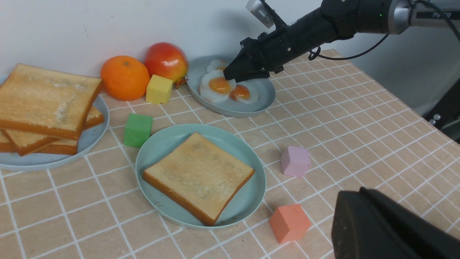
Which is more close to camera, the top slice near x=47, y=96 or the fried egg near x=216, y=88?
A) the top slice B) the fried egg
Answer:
A
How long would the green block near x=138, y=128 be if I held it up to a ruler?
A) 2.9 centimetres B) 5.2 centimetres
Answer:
B
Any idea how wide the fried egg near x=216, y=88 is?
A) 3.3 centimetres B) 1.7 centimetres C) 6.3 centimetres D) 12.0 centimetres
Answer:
C
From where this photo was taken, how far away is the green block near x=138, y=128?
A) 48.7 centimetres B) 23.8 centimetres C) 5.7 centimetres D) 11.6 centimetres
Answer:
A
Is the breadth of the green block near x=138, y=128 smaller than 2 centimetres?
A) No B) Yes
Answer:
A
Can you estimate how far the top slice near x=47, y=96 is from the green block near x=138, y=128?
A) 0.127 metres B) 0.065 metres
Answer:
A
